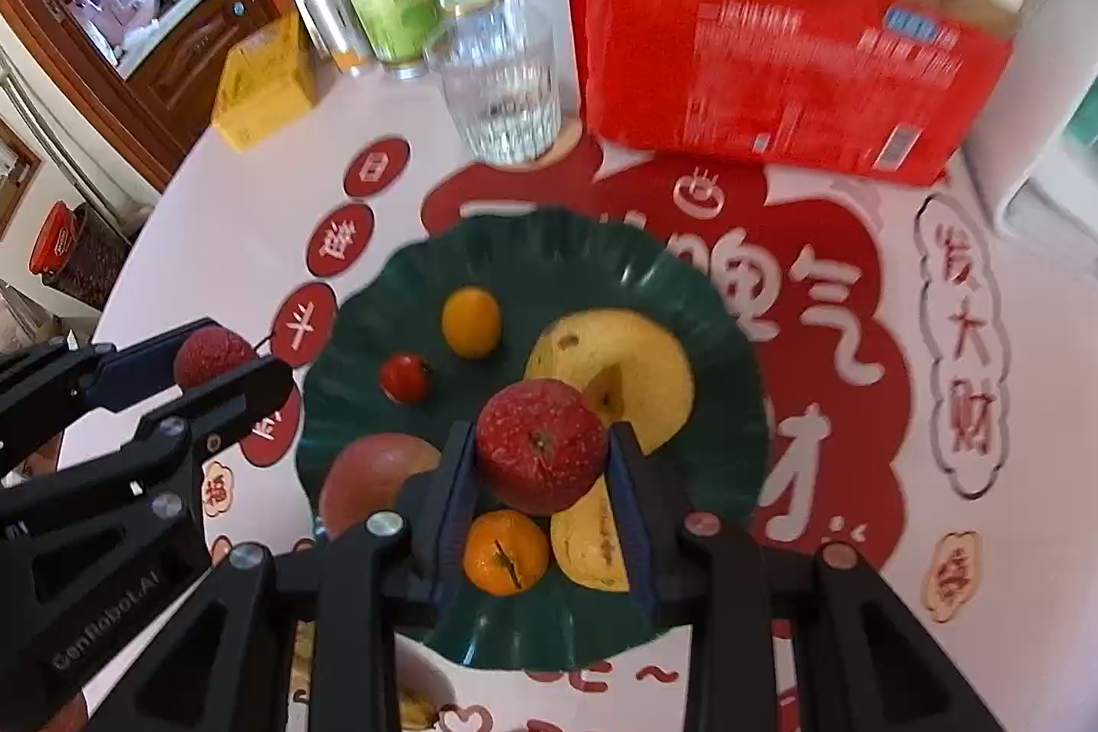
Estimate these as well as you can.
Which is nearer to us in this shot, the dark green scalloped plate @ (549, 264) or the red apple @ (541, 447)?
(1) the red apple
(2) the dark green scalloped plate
1

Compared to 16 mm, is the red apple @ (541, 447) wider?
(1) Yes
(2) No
1

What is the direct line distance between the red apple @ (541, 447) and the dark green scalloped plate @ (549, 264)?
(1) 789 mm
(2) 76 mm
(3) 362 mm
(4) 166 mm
4

